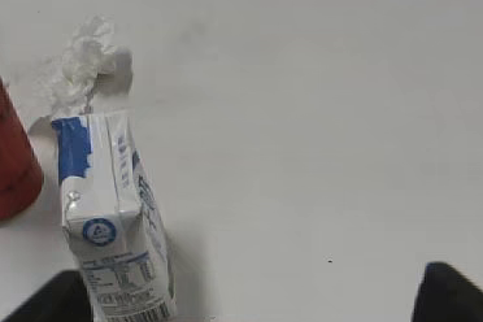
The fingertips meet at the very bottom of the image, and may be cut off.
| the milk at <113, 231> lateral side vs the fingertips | left |
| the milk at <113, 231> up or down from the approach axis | down |
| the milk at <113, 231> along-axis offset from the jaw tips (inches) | 5.2 |
